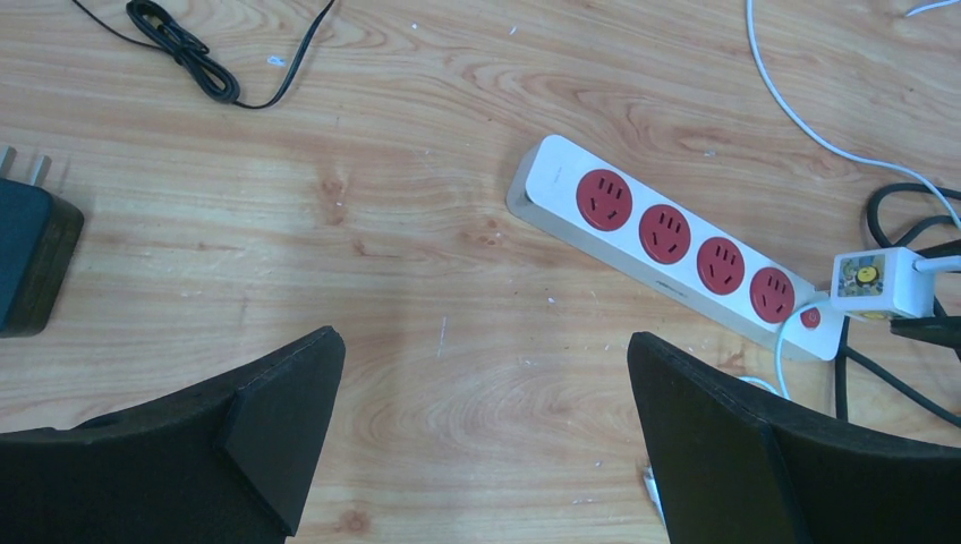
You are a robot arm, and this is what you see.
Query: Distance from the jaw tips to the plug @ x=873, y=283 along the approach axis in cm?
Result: about 7.6 centimeters
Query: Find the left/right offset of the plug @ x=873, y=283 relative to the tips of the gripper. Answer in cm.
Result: right by 19.3 centimeters
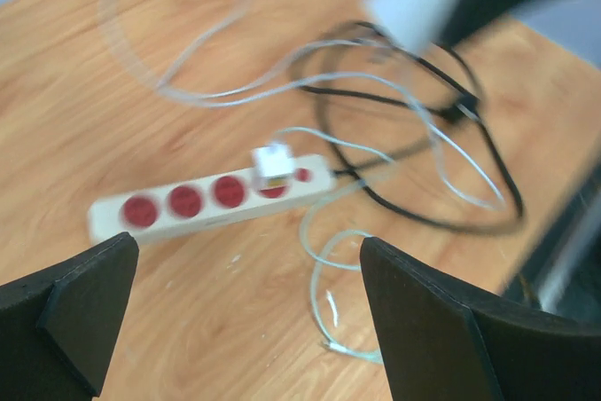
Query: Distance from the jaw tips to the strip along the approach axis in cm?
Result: about 15.6 centimeters
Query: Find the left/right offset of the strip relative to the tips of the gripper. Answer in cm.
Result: left by 4.7 centimeters
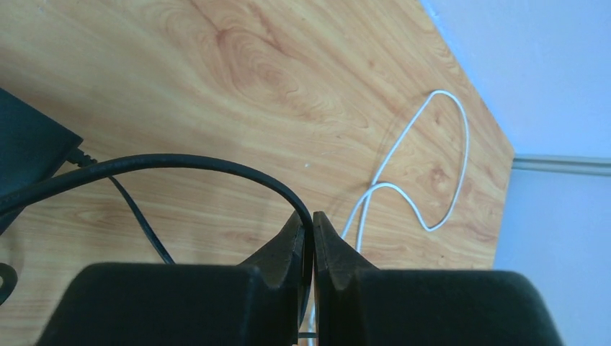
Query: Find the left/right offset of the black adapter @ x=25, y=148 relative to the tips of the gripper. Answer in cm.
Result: left by 9.2 centimeters
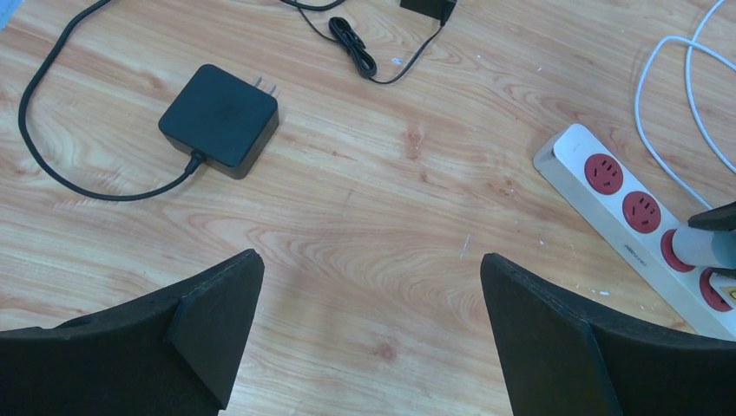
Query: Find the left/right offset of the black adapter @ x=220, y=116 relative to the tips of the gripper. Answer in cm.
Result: left by 11.0 centimeters
